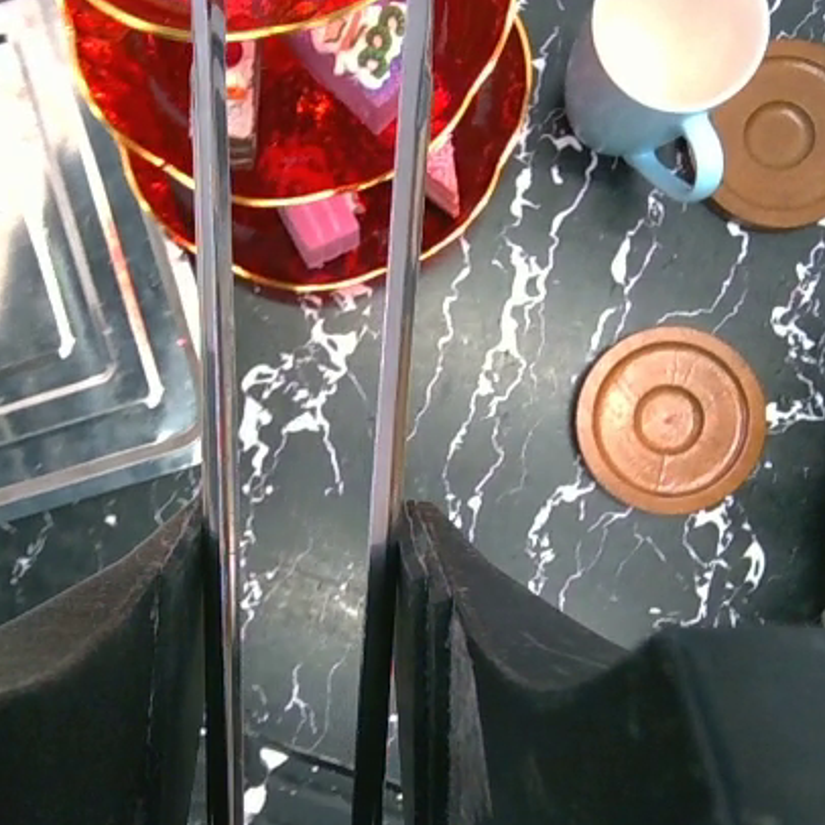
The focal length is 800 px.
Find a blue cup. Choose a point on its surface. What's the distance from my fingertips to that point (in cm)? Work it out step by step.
Where the fingertips would meet: pixel (307, 514), depth ≈ 14.9 cm
Blue cup: pixel (671, 41), depth ≈ 38.8 cm
Ahead = object depth − fingertip depth = 38.8 − 14.9 = 23.9 cm
Right of the fingertips ≈ 16.5 cm
Down from the fingertips ≈ -20.4 cm
Straight-line distance = √(ahead² + right² + down²) = √(23.9² + 16.5² + (-20.4)²) = 35.5 cm
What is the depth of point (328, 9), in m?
0.241
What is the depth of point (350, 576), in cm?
48.1
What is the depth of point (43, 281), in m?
0.486
